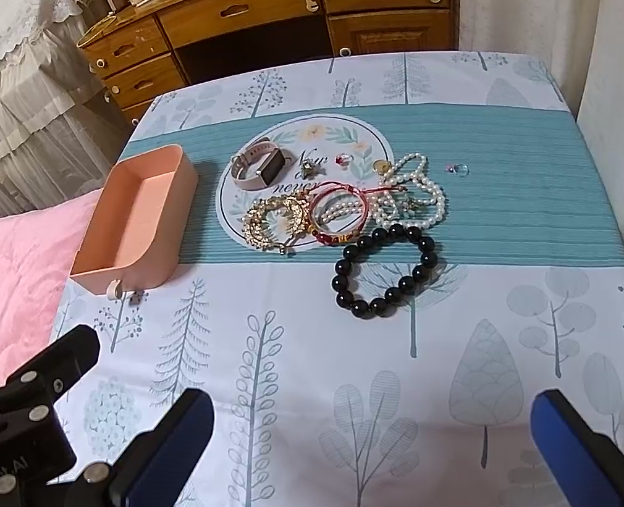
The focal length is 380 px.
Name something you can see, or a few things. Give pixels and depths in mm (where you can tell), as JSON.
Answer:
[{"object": "black bead bracelet", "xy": [385, 270]}, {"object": "pink watch", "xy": [258, 167], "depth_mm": 443}, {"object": "empty pink tray", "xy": [173, 190], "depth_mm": 403}, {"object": "pearl strand", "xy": [421, 193]}, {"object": "red cord bracelet", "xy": [340, 222]}]

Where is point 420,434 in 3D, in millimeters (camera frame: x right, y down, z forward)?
(78, 135, 251)

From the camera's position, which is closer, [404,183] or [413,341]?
[413,341]

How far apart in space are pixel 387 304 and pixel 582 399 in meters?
0.184

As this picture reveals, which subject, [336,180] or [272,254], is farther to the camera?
[336,180]

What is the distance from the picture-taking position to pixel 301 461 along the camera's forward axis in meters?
0.264

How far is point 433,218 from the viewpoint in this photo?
1.110ft

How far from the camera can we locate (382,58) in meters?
0.512

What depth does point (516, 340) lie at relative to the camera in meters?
0.266

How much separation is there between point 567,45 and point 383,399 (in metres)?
0.505

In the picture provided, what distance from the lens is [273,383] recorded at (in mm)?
303

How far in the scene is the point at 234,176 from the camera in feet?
1.418

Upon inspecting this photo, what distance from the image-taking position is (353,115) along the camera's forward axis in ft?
1.481

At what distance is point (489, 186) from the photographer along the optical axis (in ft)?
1.141

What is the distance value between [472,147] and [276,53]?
0.971 meters

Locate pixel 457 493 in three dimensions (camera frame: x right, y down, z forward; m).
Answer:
(0.100, 0.174, 0.220)

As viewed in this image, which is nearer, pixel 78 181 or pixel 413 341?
pixel 413 341

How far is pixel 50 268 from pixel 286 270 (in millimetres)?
639
